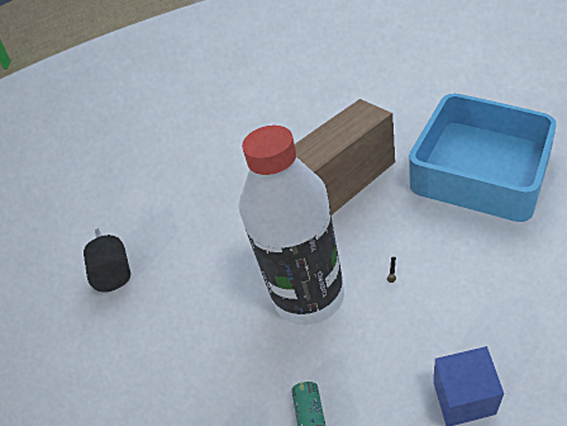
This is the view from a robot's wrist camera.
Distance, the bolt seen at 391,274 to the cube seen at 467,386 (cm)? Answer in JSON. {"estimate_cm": 12.4}
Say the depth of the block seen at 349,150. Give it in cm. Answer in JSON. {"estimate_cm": 43.8}
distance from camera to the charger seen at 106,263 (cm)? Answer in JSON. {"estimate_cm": 43.0}
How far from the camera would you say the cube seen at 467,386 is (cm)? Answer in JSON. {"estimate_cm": 29.4}
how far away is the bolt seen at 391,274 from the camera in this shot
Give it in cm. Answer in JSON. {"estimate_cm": 40.1}
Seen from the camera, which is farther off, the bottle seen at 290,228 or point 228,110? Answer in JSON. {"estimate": "point 228,110"}
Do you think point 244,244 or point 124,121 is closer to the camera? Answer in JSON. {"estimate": "point 244,244"}
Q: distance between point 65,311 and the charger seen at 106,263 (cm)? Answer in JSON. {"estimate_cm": 7.0}
